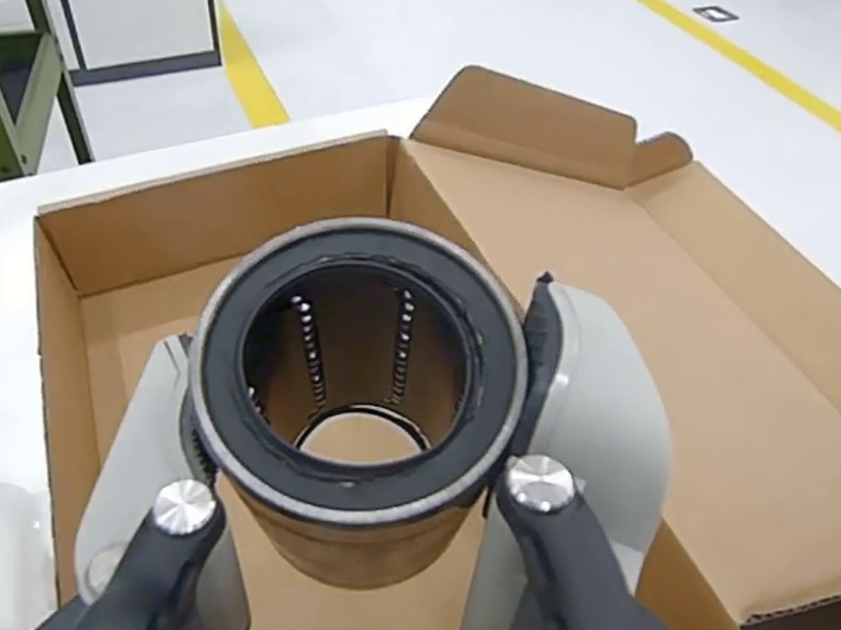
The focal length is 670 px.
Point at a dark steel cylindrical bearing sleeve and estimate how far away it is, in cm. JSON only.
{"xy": [386, 320], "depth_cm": 12.4}
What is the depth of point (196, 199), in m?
0.388
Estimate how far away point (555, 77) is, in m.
1.811
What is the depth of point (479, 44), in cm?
194.3
